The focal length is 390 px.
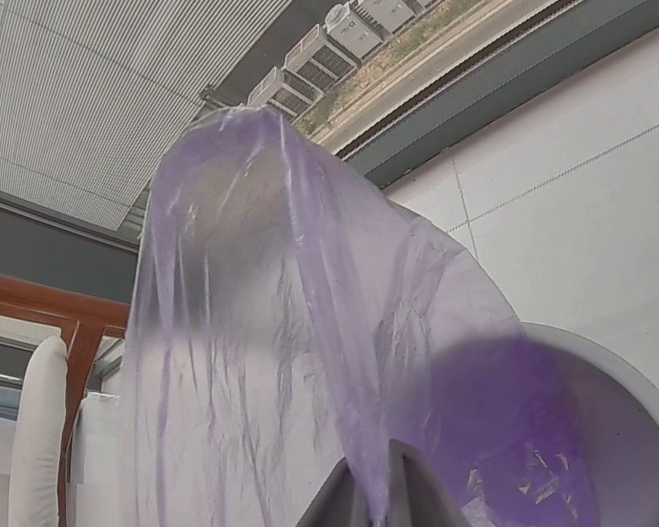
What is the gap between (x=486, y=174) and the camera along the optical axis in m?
0.525

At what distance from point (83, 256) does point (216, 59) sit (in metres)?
0.594

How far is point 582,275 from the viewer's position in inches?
15.24

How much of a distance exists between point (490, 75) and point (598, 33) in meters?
0.162

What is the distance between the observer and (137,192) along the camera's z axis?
81.2cm

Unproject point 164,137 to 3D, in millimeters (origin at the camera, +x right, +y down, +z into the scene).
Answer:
(-303, -223, 679)

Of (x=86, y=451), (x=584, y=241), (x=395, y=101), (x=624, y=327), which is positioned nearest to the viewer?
(x=624, y=327)

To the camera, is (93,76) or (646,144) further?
(93,76)

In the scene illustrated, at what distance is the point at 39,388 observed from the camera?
1.212 feet

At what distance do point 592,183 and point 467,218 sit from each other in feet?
0.587

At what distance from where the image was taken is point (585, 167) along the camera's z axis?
0.412 metres

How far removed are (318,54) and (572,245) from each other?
43.9 cm

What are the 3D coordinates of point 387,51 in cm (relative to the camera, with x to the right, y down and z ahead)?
(8.0, -31.5, 53.6)

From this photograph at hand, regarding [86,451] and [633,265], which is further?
[86,451]

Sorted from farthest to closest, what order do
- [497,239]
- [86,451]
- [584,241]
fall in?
[86,451], [497,239], [584,241]

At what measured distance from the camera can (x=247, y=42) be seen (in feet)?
1.712

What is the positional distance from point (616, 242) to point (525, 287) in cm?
12.1

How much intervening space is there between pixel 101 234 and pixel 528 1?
3.275ft

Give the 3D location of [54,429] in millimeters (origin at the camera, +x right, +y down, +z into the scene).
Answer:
(-281, 166, 346)

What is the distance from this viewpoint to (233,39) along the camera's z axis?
1.693ft

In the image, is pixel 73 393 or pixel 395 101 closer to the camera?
pixel 73 393

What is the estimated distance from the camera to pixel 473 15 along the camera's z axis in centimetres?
47.2

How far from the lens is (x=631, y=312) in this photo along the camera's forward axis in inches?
13.23
